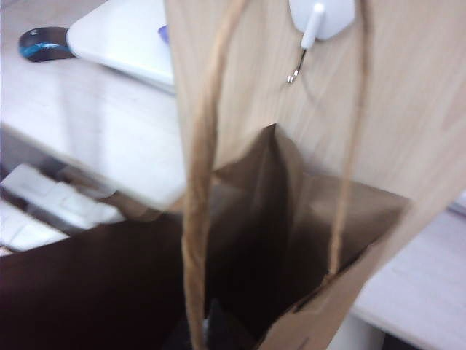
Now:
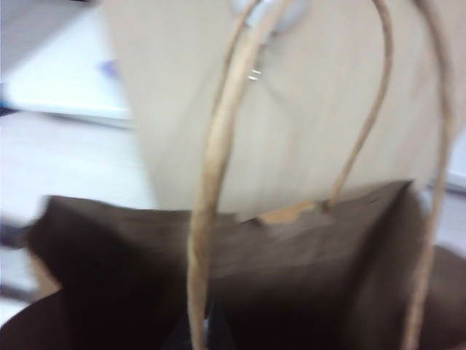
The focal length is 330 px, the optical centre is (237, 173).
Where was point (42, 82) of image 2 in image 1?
[103, 35]
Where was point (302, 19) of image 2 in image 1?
[349, 32]
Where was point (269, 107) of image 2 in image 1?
[303, 107]
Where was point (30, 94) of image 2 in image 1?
[90, 44]
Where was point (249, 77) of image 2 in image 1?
[289, 76]
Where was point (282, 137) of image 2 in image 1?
[311, 137]
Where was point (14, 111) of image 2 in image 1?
[74, 57]
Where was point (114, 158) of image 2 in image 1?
[155, 120]
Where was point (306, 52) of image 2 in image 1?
[347, 63]
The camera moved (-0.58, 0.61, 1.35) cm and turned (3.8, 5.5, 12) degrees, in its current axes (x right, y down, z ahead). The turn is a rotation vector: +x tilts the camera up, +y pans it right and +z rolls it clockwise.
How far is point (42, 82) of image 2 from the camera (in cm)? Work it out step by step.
Same point in image 1: (103, 35)
Lens distortion: small
With the camera's turn undone = (103, 35) rotated by (-3.8, -5.5, -12) degrees = (44, 89)
Shift in y = 89 - 82 = 7 px, too small to triangulate
Depth: about 47.5 cm
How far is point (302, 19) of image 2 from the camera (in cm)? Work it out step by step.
Same point in image 1: (349, 32)
Lens distortion: small
With the camera's turn undone = (349, 32) rotated by (-3.8, -5.5, -12) degrees = (285, 44)
Shift in y = 44 - 19 = 25 px
Pixels from centre = 44 - 173 = -129 px
Depth = (focal length * move down - pixels from centre * move ahead) / shift = (330 * 0.61 - (-129) * 1.35) / 25 = (201.3 - (-174.15)) / 25 = 375.45 / 25 = 15.0 cm
